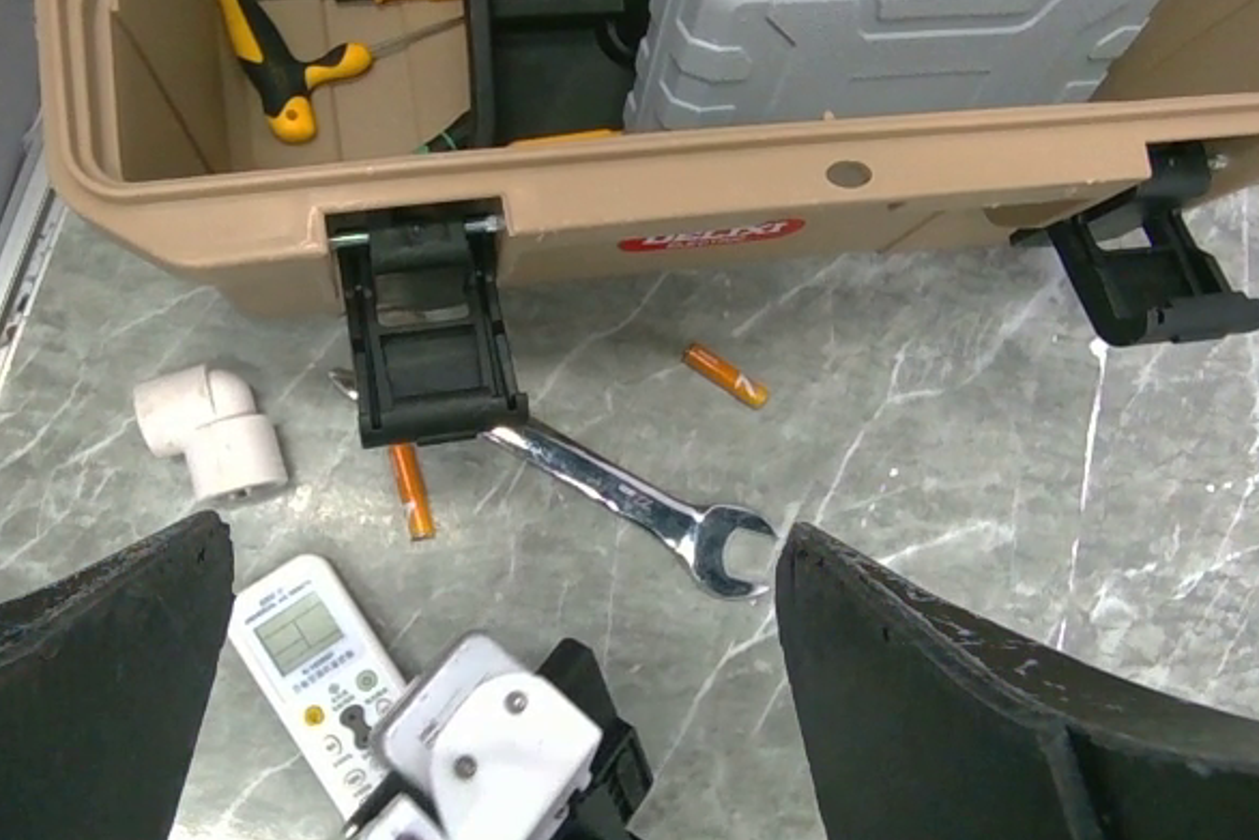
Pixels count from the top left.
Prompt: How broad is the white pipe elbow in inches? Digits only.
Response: 1.9

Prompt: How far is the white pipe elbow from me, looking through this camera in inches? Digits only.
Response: 14.7

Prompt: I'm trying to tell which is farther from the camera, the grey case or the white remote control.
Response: white remote control

